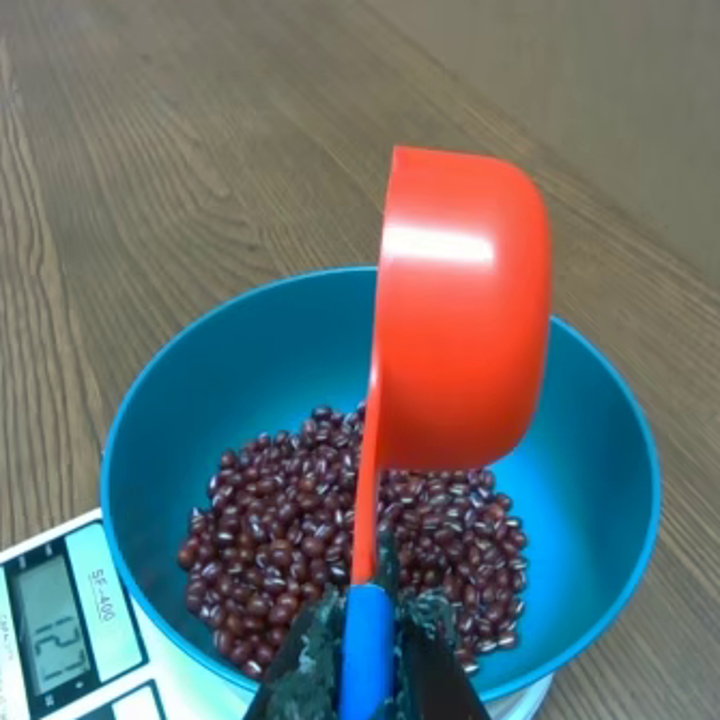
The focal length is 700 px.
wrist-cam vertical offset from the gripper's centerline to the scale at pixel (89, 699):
Down: 0.13 m.
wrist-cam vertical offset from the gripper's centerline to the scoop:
Up: 0.04 m.
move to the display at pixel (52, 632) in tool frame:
Left: 0.13 m / down: 0.12 m / forward: 0.12 m.
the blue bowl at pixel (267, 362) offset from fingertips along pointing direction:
0.18 m.
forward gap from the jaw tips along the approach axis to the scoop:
0.03 m.
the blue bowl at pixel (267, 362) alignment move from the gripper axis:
Left: 0.05 m / down: 0.04 m.
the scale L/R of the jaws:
Left.
